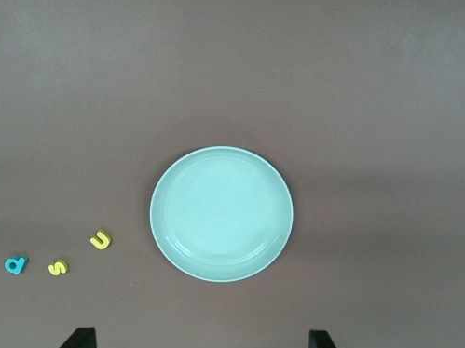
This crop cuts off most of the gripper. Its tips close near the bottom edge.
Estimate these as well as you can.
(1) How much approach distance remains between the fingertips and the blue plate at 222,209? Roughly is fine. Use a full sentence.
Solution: The forward distance from the fingertips along the gripper's pointing direction to the blue plate at 222,209 is 14 inches.
